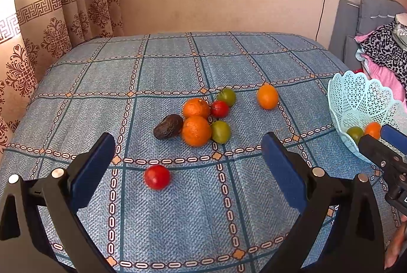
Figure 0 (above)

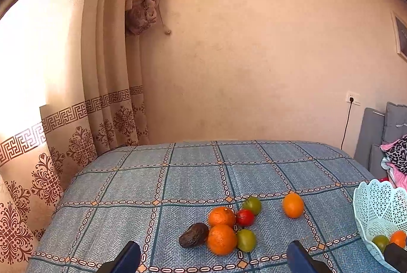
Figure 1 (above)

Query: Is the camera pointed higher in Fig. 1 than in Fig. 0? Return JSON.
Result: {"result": "yes"}
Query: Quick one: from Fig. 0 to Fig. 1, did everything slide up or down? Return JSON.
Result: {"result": "down"}
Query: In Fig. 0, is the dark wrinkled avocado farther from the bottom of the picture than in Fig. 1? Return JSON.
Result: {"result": "yes"}
